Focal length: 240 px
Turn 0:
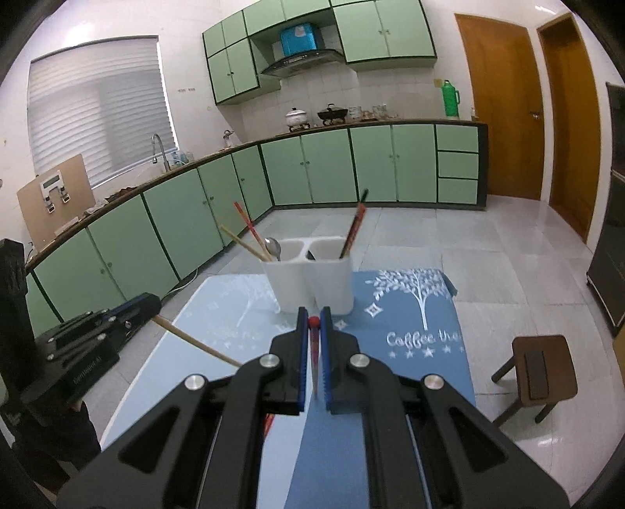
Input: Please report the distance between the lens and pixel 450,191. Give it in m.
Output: 1.76 m
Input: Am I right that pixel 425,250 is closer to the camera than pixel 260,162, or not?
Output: yep
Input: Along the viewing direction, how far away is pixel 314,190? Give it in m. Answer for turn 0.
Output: 2.29 m
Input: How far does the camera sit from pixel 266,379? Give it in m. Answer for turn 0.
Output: 0.07 m
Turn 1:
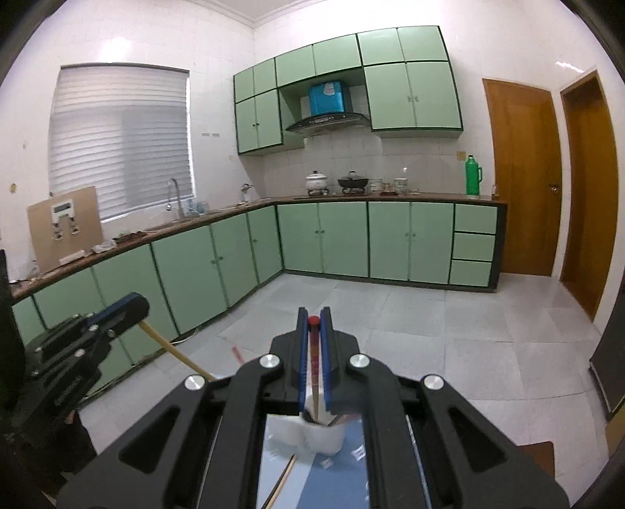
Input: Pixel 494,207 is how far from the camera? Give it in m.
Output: 1.44 m
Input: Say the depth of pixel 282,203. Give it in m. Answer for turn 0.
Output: 2.51 m
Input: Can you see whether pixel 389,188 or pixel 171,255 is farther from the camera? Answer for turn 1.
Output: pixel 389,188
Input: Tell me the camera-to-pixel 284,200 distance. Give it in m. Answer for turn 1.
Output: 2.31 m
